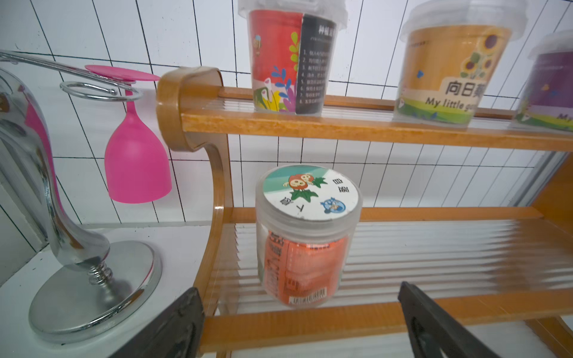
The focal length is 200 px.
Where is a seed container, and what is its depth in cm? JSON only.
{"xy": [307, 235], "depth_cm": 12.9}
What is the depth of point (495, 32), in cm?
11.8
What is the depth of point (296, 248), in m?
0.136
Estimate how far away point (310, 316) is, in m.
0.157
